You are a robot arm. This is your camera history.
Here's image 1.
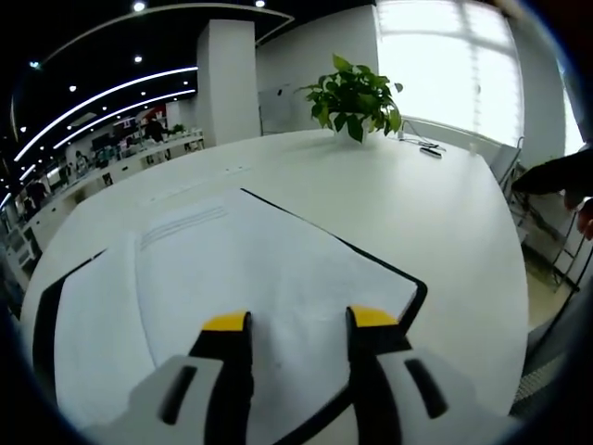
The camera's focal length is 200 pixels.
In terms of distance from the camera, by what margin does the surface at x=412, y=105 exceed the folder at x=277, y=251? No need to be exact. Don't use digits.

one hundred forty-four centimetres

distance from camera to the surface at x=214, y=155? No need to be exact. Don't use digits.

sixty-seven centimetres

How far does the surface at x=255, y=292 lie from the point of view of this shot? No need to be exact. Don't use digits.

fourteen centimetres

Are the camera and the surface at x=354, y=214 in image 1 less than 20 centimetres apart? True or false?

false

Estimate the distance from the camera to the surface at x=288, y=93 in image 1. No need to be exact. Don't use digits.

two hundred sixty-seven centimetres

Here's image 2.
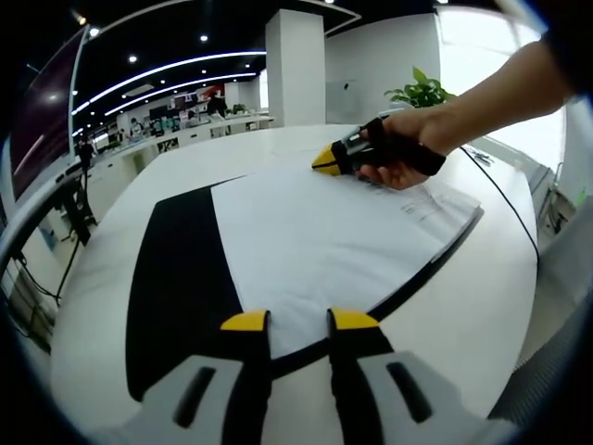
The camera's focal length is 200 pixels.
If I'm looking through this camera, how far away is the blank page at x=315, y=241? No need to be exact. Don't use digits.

eighteen centimetres

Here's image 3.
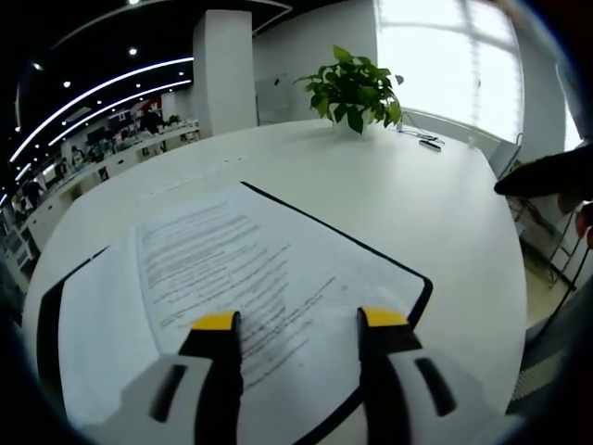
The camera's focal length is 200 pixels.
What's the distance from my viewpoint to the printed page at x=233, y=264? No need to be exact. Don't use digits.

sixteen centimetres

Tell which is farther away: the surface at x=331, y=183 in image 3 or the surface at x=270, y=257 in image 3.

the surface at x=331, y=183 in image 3

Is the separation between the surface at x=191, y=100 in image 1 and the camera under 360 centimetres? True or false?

false

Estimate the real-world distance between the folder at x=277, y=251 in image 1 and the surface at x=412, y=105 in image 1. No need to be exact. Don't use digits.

two hundred thirty-six centimetres

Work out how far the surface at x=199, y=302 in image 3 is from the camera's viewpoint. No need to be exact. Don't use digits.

thirteen centimetres

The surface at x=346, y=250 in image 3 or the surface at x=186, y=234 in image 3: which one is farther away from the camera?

the surface at x=186, y=234 in image 3

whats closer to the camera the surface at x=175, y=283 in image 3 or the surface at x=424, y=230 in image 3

the surface at x=175, y=283 in image 3

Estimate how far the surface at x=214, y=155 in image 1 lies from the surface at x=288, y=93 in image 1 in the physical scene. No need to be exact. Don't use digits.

two hundred seventy-one centimetres

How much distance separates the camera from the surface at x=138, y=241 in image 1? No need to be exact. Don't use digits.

nineteen centimetres

